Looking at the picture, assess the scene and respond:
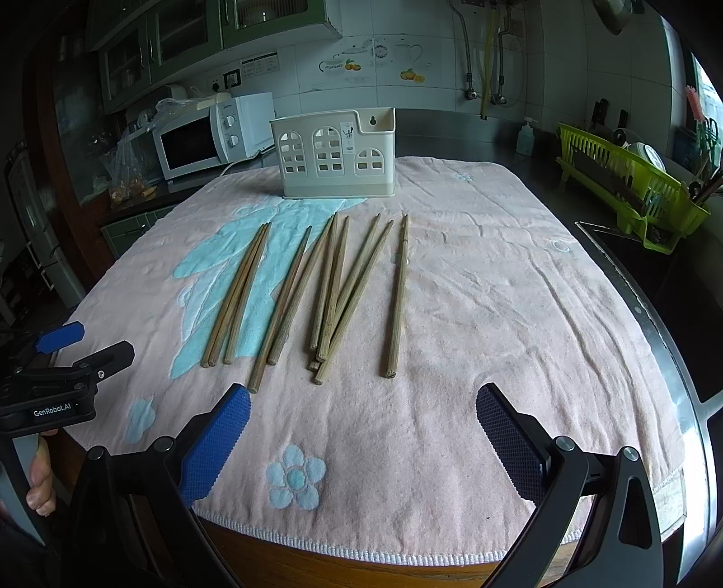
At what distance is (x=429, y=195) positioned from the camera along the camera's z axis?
41.8cm

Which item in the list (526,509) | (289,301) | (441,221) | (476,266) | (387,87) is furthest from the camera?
(387,87)

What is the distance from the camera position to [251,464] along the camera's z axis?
0.147 m

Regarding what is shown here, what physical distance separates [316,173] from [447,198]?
0.694 feet

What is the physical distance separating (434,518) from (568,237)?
0.405 m

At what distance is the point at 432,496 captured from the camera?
0.128 metres

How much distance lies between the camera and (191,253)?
34.2 centimetres

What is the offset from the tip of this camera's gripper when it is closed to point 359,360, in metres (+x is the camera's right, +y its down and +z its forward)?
(-0.001, 0.002, 0.074)

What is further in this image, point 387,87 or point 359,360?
point 387,87

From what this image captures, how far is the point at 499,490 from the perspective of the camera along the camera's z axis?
12.3 centimetres

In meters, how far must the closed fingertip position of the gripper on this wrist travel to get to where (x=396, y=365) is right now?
0.069

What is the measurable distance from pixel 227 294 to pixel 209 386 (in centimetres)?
10.7

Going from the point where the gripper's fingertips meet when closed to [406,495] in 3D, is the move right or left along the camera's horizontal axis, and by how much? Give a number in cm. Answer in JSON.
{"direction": "right", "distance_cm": 2.5}

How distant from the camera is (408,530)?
115 mm

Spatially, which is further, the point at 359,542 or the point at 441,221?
the point at 441,221

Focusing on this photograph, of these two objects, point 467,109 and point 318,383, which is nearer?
point 318,383

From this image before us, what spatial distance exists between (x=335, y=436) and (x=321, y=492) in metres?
0.038

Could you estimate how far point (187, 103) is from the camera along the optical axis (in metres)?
0.694

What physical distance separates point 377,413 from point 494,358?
0.323 ft

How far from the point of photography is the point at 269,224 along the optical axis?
1.219 feet

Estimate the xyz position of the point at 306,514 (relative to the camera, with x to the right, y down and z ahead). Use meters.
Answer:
(-0.031, 0.118, 0.124)

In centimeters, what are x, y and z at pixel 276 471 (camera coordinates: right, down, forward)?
(-5.1, 10.0, 14.5)

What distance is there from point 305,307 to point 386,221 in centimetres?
17.5

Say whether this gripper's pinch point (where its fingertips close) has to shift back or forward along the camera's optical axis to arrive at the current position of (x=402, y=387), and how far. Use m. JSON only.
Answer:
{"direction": "forward", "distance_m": 0.054}

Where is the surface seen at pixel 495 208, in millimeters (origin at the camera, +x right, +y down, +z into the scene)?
(211, -155, 377)

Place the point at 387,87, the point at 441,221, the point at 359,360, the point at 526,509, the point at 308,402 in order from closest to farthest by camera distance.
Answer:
1. the point at 526,509
2. the point at 308,402
3. the point at 359,360
4. the point at 441,221
5. the point at 387,87

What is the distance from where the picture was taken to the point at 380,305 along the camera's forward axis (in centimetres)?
24.2
